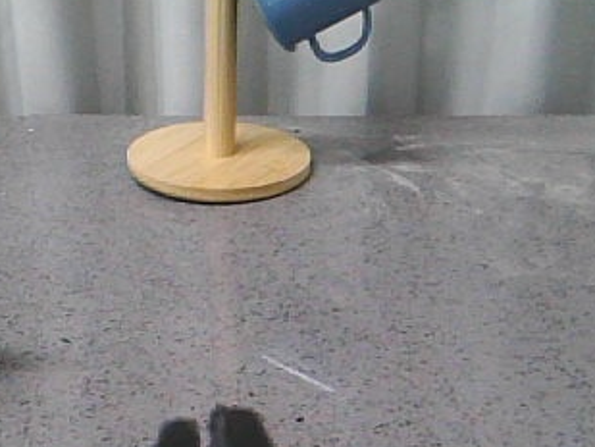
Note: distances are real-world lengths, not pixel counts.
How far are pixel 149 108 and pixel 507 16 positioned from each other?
299mm

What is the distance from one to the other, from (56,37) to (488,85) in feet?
1.165

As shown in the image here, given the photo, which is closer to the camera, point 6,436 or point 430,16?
point 6,436

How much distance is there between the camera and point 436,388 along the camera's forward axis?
416mm

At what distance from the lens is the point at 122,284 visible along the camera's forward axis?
49.7 centimetres

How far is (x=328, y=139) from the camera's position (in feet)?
2.347

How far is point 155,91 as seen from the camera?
31.17 inches

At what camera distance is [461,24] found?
30.98 inches

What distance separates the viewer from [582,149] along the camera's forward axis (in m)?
0.697

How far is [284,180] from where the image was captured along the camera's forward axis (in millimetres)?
610

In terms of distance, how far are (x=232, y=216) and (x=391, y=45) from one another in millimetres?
277

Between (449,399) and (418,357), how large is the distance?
34 mm

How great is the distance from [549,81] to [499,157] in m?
0.148

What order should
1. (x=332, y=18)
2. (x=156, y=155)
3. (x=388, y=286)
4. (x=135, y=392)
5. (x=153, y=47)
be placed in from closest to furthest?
(x=135, y=392), (x=388, y=286), (x=332, y=18), (x=156, y=155), (x=153, y=47)

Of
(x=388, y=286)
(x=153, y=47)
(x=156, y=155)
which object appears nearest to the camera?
(x=388, y=286)

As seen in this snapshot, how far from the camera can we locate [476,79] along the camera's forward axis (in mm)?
800

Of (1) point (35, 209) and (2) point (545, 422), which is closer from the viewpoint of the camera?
(2) point (545, 422)

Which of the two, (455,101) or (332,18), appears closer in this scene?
(332,18)

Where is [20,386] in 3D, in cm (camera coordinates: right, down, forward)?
(-12.2, 7.2, 40.7)

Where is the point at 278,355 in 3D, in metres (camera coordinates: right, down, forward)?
(-0.009, 0.061, 0.437)

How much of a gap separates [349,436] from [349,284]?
0.431ft

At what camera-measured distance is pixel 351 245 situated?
1.794 feet

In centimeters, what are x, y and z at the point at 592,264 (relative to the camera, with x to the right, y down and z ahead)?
(15.6, 2.2, 53.0)
